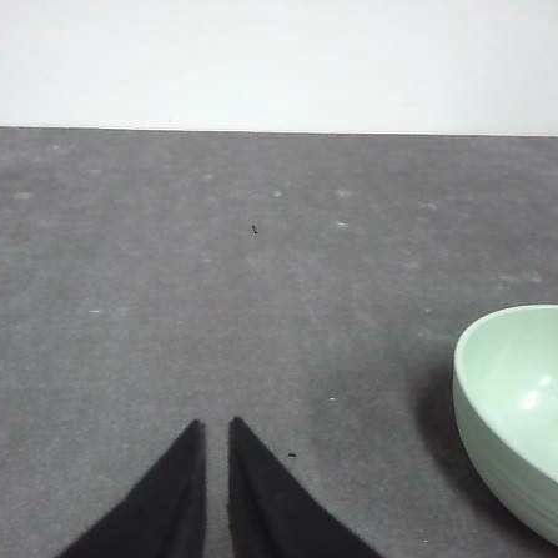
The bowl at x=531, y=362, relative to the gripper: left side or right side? Right.
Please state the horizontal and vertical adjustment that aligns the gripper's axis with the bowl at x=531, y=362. 16.0 cm to the right, 6.2 cm down.
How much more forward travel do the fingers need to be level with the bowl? Approximately 15.9 cm.
